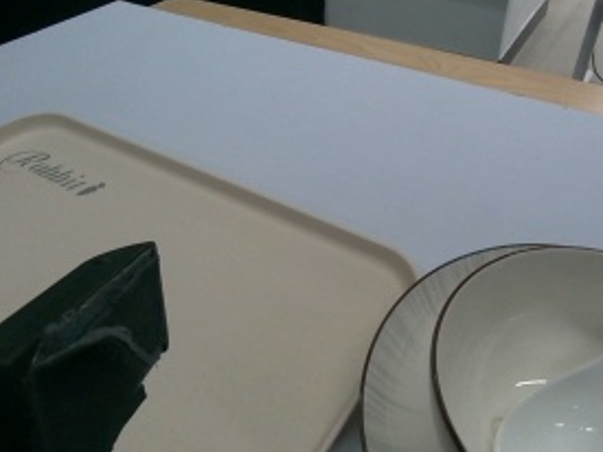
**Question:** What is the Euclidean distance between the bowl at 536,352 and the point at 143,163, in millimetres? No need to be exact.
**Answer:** ~303 mm.

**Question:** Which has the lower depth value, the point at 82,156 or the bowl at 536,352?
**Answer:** The bowl at 536,352.

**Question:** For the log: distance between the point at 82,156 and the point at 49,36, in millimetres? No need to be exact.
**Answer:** ~282 mm.

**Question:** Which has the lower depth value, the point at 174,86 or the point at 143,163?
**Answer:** The point at 143,163.

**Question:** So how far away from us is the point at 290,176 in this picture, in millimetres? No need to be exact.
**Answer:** ~354 mm.

